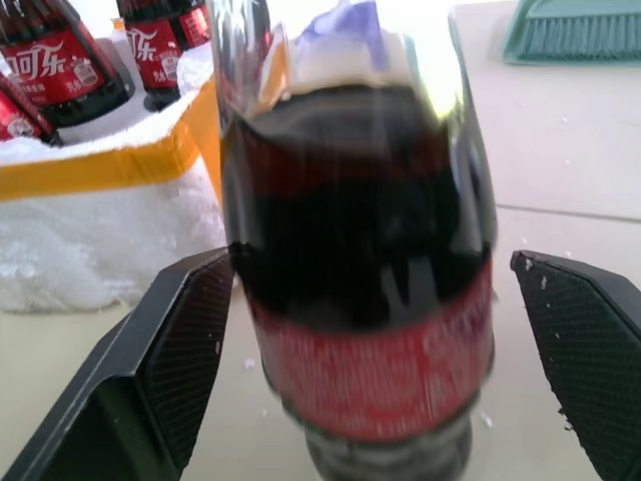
distance camera point x=608, y=272
about 75 millimetres
Next, the distance between point x=33, y=220 and point x=359, y=425.
about 160 millimetres
Tell me how far into the scene point x=350, y=430 sits, measured from the camera.
about 74 millimetres
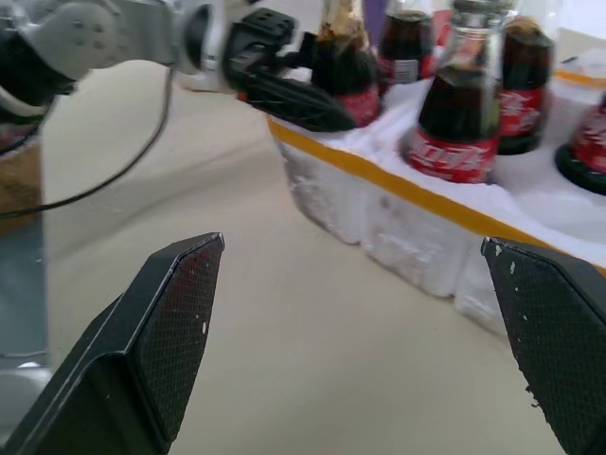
distance camera point x=63, y=31
about 248 millimetres
Next, the distance between point x=340, y=72 and point x=49, y=41.
about 199 millimetres
Tell me how far into the scene point x=363, y=134 sits, measured from the camera.
about 251 millimetres
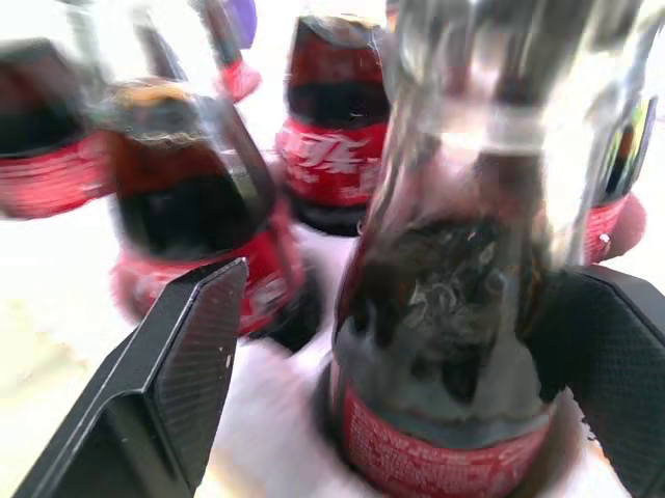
distance camera point x=285, y=439
about 111 millimetres
Next, the distance between point x=529, y=371 and point x=362, y=246.
about 41 millimetres
Tell me how far into the scene point x=497, y=279 sits, measured from the camera.
about 76 millimetres
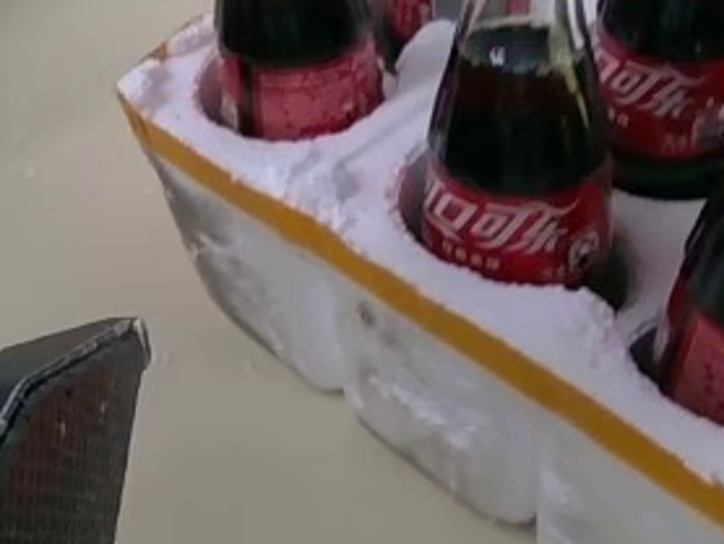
distance camera point x=24, y=438
about 72 millimetres
Next, the distance between point x=326, y=58 and point x=631, y=19.
about 87 millimetres
Tell me how far into the scene point x=373, y=409 sits, measured from the camera.
about 333 millimetres
